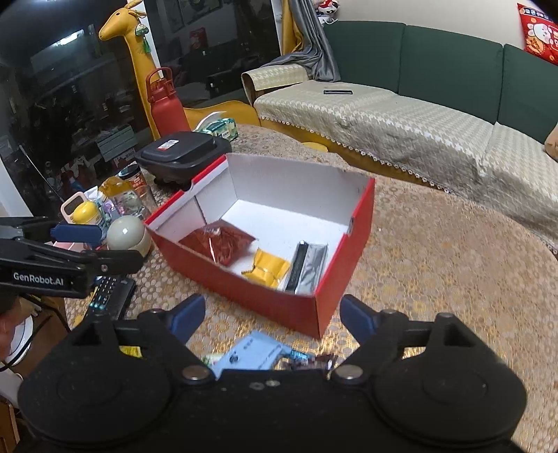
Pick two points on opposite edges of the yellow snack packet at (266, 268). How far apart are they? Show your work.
Physical size ≈ 4.8 cm
Edge pixels: (253, 263), (283, 276)
Size in the image = √((283 − 253)² + (276 − 263)²) = 33 px
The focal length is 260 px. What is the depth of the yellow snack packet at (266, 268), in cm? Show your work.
Depth = focal length × physical size ÷ size in the image = 260 × 4.8 ÷ 33 = 37.8 cm
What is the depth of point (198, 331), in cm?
33.2
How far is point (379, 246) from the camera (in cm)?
39.0
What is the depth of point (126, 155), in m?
2.303
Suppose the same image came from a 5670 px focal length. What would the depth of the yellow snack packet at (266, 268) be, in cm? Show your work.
Depth = focal length × physical size ÷ size in the image = 5670 × 4.8 ÷ 33 = 824.7 cm
